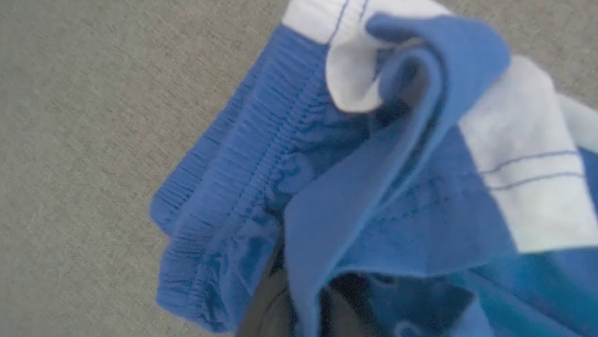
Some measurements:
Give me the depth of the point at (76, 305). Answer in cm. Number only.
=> 15.0
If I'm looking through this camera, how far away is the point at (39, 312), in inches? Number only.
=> 6.1
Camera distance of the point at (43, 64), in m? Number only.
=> 0.162
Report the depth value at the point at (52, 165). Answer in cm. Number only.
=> 15.6
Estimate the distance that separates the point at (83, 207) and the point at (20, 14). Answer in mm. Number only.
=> 105
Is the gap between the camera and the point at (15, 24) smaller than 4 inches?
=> No.
